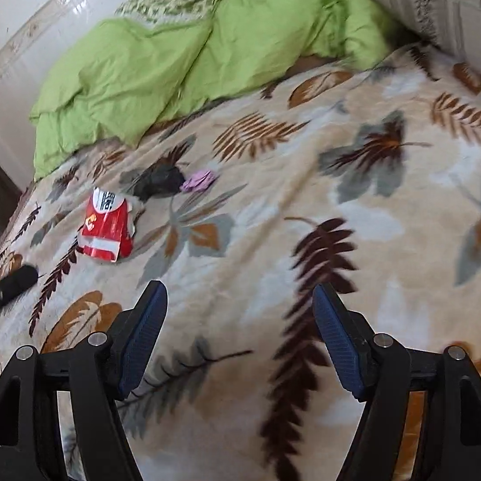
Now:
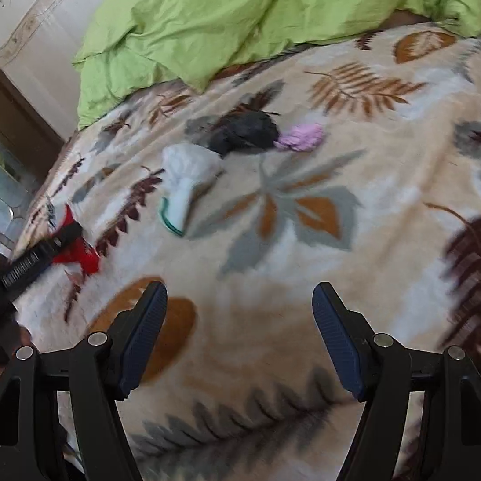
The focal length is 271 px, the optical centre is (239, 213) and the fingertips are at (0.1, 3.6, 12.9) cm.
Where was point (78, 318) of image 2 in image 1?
[40, 331]
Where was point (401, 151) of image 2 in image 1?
[271, 181]
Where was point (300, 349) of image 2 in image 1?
[186, 326]
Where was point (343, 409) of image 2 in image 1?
[218, 364]
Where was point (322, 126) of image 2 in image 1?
[214, 171]
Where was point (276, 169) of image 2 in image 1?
[180, 206]
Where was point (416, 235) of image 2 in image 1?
[272, 240]
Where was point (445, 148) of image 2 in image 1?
[306, 173]
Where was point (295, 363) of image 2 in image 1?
[184, 336]
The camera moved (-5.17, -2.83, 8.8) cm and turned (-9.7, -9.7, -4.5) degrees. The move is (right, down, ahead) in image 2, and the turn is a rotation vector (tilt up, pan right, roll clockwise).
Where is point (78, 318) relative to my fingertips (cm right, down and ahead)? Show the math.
Match in image 1: (40, 331)
Lens distortion: too large to triangulate
Estimated depth ≈ 25.3 cm
Right of the camera ≈ -18.4 cm
Down from the camera ≈ 12.0 cm
Offset = (right, down, depth) - fingertips = (-18.4, 12.0, 25.3) - (0.1, 3.6, 12.9) = (-18.5, 8.4, 12.4) cm
Between the fingers? no
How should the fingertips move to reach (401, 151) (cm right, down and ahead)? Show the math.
Match in image 1: (271, 181)
Lens distortion: too large to triangulate
Estimated depth ≈ 20.8 cm
Right of the camera ≈ 14.6 cm
Down from the camera ≈ -5.6 cm
Offset = (right, down, depth) - fingertips = (14.6, -5.6, 20.8) - (0.1, 3.6, 12.9) = (14.5, -9.2, 7.9) cm
Between the fingers? no
